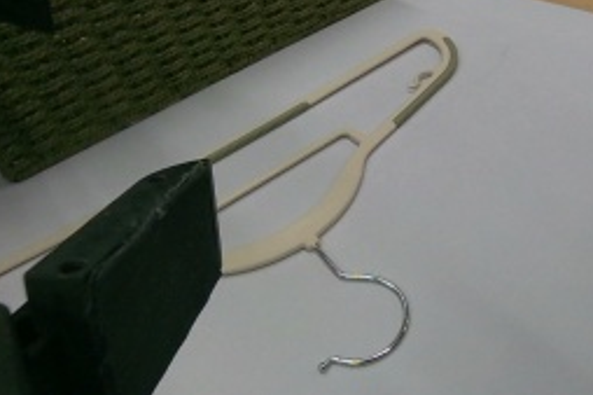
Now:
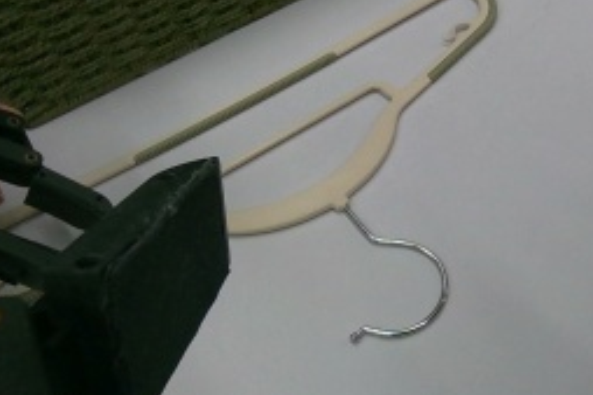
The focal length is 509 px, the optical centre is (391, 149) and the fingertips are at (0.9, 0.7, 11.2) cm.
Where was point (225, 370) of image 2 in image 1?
out of view
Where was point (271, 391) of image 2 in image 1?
out of view
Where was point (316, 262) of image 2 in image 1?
[287, 299]
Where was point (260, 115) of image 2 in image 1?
[238, 162]
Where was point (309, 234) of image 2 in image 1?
[280, 273]
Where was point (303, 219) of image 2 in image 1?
[275, 259]
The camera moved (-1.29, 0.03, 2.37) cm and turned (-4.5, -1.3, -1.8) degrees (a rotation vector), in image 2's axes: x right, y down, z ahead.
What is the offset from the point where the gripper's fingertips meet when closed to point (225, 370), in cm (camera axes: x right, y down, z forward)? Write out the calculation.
Same point in image 1: out of view, so can't triangulate
Depth by eye ≈ 20.6 cm
Right of the camera = (x - centre x) × depth / focal length = (225 - 391) × 20.6 / 509 = -6.7 cm
Down from the camera = (y - centre y) × depth / focal length = (370 - 149) × 20.6 / 509 = 8.9 cm
Offset = (right, down, depth) - fingertips = (-6.7, 8.9, 20.6) - (0.9, 0.7, 11.2) = (-7.6, 8.2, 9.4) cm
Would closing now pinch that exact spot? no
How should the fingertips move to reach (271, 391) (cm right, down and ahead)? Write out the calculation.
Same point in image 1: out of view, so can't triangulate
Depth by eye ≈ 19.8 cm
Right of the camera = (x - centre x) × depth / focal length = (271 - 391) × 19.8 / 509 = -4.7 cm
Down from the camera = (y - centre y) × depth / focal length = (391 - 149) × 19.8 / 509 = 9.4 cm
Offset = (right, down, depth) - fingertips = (-4.7, 9.4, 19.8) - (0.9, 0.7, 11.2) = (-5.6, 8.7, 8.6) cm
Would closing now pinch that exact spot? no
